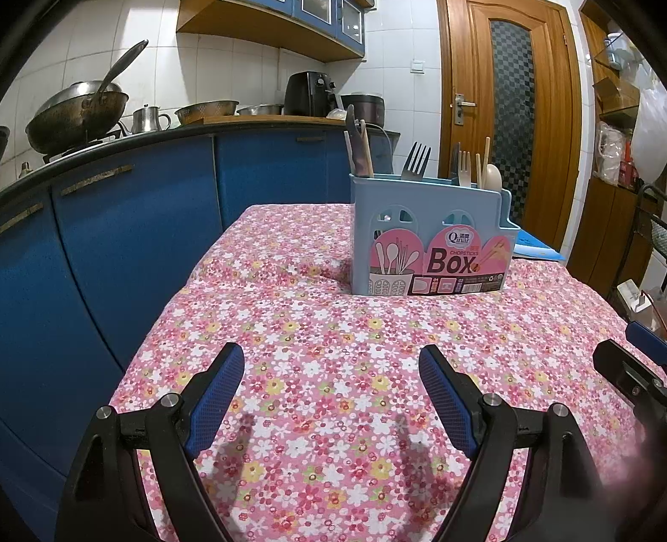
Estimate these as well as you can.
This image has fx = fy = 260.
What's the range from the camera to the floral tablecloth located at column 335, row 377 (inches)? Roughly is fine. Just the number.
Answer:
7
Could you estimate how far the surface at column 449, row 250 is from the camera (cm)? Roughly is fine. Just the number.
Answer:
23
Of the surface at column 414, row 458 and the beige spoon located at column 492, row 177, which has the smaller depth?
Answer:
surface at column 414, row 458
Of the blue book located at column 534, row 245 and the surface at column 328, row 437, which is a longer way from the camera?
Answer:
blue book located at column 534, row 245
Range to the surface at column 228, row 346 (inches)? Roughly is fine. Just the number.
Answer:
4
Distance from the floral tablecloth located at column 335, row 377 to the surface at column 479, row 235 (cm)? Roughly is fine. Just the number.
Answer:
19
